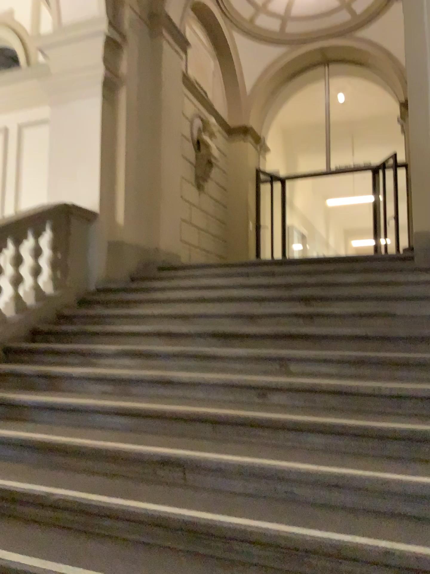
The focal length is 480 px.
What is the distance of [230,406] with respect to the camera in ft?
8.98

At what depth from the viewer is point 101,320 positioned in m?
4.23

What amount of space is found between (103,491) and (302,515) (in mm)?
888

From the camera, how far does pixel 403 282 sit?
12.8 feet

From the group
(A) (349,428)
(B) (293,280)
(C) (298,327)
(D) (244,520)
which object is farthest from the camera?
(B) (293,280)

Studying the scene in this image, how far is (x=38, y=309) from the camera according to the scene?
14.5 ft

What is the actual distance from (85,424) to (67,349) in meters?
1.05

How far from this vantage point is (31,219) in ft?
14.5

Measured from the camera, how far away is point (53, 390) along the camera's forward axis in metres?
3.16

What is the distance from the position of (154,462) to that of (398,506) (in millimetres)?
1143

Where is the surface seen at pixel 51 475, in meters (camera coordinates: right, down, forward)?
(-0.80, 0.92, 2.33)

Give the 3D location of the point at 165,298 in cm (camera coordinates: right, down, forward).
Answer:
(-47, 12, 455)

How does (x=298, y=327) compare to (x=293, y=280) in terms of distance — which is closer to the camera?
(x=298, y=327)

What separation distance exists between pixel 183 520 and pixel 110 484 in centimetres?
47

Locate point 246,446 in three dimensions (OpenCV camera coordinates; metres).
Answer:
(0.15, 0.80, 2.38)

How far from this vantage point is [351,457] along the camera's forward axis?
218 cm

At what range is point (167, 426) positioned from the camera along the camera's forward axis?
266 cm

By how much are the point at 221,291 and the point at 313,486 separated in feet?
8.30

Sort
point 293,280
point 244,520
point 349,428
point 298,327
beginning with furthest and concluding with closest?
point 293,280 > point 298,327 > point 349,428 > point 244,520

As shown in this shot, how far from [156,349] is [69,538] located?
1673mm

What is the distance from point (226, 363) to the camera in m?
3.25
